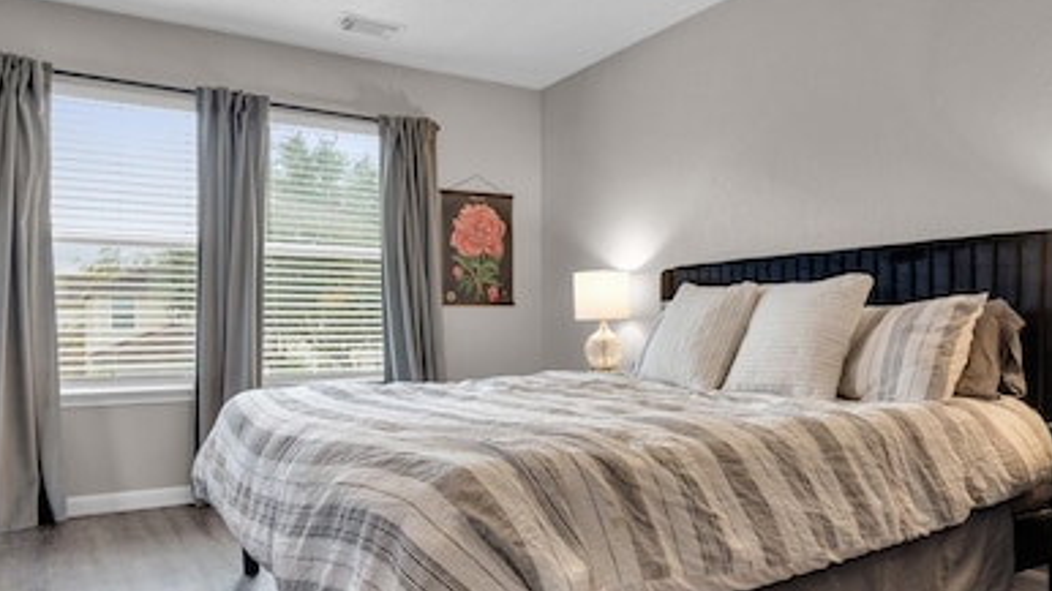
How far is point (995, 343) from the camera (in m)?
2.877
